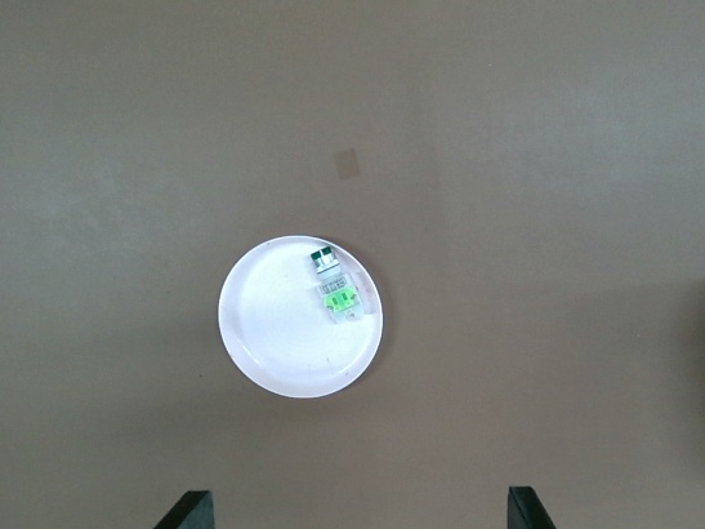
jaw tip to the plate at pixel x=281, y=336 distance - 17.0 inches.
